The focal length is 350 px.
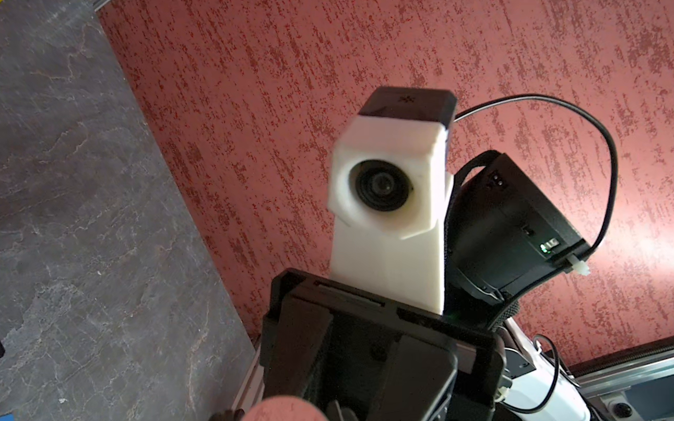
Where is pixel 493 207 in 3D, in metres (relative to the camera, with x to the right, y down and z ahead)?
(0.080, -0.001, 0.201)

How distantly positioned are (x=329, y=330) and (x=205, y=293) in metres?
0.511

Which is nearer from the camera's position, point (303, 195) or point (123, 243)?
point (123, 243)

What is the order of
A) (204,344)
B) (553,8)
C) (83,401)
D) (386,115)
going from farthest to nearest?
(553,8), (204,344), (83,401), (386,115)

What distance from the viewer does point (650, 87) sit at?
0.662m

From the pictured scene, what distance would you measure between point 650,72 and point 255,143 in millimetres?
661

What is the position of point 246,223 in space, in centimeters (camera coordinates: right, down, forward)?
(-19.3, 2.6, 72.0)

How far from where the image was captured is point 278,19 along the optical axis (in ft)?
2.157

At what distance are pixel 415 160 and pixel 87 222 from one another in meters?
0.439

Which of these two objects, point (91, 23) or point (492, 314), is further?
point (91, 23)

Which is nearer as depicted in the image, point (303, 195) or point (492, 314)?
point (492, 314)

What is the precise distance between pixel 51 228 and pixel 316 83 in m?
0.491

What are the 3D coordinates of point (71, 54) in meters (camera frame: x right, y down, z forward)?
(-0.402, -0.222, 0.485)

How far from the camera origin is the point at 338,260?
16.1 cm

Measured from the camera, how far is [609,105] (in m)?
0.669

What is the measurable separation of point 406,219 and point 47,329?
363 millimetres

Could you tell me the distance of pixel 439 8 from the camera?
65.1 centimetres

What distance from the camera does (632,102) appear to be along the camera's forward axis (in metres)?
0.667

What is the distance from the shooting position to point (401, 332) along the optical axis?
13.8 cm

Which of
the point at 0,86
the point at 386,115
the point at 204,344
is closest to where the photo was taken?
the point at 386,115

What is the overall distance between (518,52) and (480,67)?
0.060 metres

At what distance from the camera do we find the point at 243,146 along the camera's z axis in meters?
0.696

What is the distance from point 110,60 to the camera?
58.3cm
